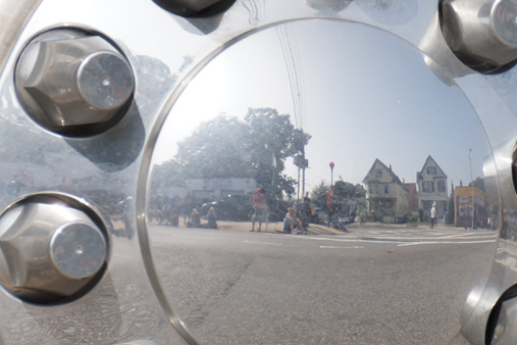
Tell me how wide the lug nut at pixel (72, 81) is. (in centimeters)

4.8 centimeters

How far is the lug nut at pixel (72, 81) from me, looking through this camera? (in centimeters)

34.6 centimeters

